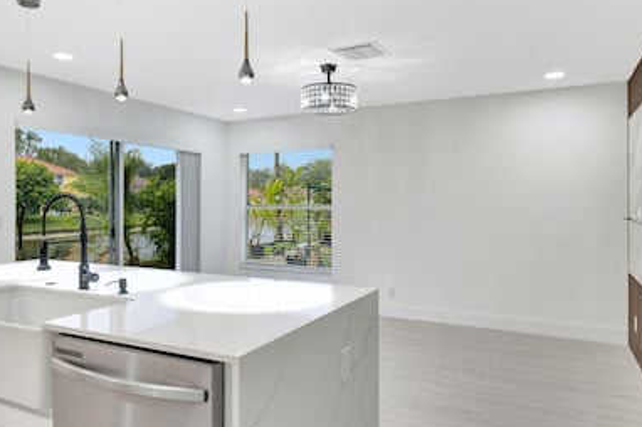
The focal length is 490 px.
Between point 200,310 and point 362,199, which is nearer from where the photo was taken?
point 200,310

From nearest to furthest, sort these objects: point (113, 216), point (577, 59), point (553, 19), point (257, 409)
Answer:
1. point (257, 409)
2. point (553, 19)
3. point (577, 59)
4. point (113, 216)

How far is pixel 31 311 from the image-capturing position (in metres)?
2.32

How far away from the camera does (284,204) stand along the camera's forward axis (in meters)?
6.82

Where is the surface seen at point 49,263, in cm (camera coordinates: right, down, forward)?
(-165, 30, 285)

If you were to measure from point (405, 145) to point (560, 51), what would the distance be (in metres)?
2.17

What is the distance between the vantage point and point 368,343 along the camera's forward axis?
7.03 feet

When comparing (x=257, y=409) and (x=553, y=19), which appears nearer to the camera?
(x=257, y=409)

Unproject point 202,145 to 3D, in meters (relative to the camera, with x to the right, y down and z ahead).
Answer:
(-1.60, -0.91, 6.48)

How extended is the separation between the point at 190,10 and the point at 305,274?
14.0 ft

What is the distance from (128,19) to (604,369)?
14.6 feet

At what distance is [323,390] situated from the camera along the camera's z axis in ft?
5.73

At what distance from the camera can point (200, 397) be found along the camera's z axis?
4.25 feet

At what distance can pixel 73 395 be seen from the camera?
58.1 inches

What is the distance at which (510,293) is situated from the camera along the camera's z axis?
5.47m

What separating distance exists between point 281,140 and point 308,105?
296cm

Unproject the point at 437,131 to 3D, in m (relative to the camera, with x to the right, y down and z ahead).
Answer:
(1.30, -0.93, 5.73)

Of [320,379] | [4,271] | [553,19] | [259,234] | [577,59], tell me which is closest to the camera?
[320,379]

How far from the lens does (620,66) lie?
441cm

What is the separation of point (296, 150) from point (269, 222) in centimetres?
109

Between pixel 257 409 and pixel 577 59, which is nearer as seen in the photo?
pixel 257 409

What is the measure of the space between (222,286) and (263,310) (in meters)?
0.50

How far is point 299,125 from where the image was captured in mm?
6505
